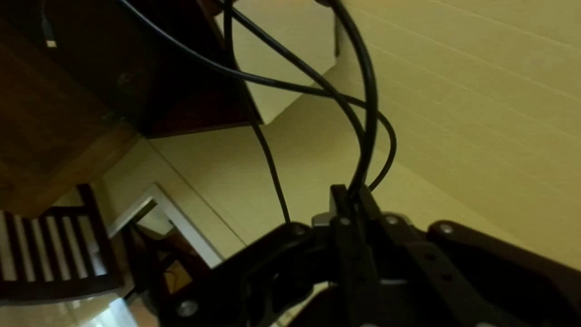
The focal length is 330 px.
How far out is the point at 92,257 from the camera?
1052 millimetres

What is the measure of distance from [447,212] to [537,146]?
40.3cm

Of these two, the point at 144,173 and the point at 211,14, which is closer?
the point at 211,14

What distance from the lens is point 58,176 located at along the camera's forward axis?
0.798 meters

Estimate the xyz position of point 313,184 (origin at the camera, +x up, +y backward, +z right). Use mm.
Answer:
(-62, -1098, 72)

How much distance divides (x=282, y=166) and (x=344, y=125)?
0.255 metres

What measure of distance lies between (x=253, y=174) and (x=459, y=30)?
0.760 meters

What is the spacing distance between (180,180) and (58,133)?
20.52 inches

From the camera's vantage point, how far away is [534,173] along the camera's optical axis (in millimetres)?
703

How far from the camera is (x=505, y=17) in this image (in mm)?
506

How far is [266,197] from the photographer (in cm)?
110.7

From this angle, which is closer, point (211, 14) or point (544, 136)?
point (211, 14)

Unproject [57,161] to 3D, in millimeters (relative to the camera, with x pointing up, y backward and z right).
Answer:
(8, -775, -545)

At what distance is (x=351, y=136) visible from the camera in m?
1.110

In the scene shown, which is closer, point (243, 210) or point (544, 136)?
point (544, 136)

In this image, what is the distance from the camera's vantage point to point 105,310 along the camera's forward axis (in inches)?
46.19

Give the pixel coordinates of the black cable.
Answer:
(371, 91)

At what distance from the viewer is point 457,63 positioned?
63.1cm
